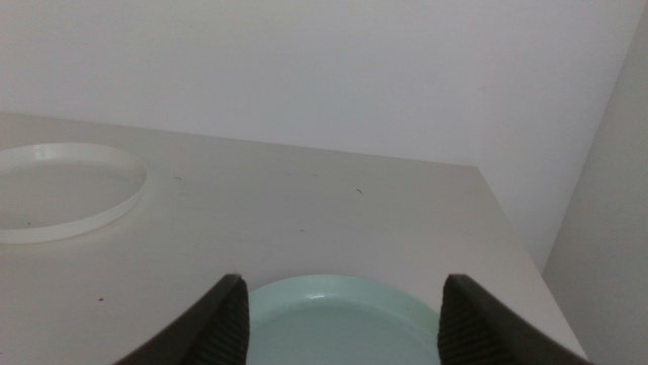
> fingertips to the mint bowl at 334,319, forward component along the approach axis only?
0.187 meters
